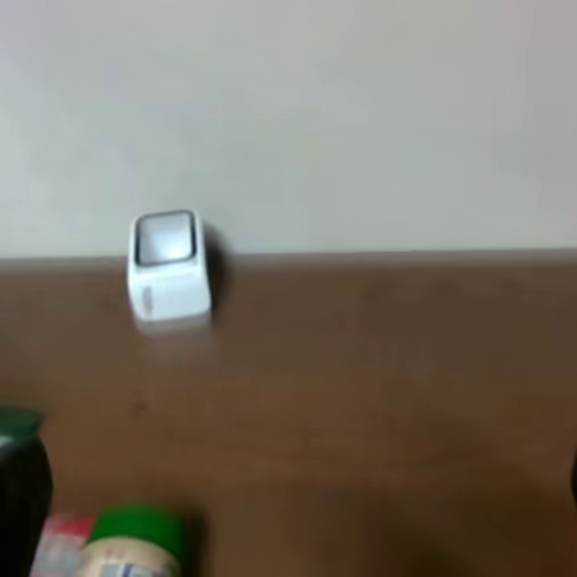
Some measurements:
Along the gripper's forward direction, how far do the fingertips have left to the green-lidded jar located at x=135, y=547?
148 millimeters

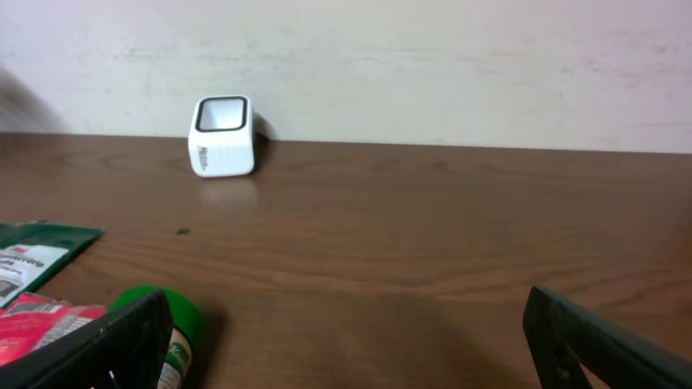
Along the gripper's forward direction, how far do the fingertips have left to the pale green packet located at x=39, y=244?
234 millimeters

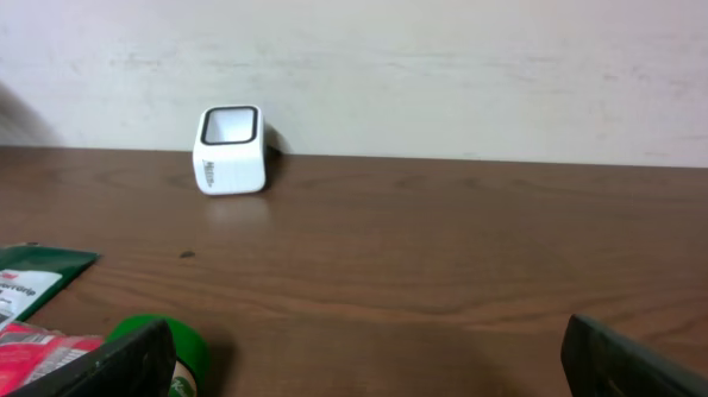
Along the gripper's forward direction, how far do the fingertips have left to the green-lidded jar located at x=193, y=355?
106 millimeters

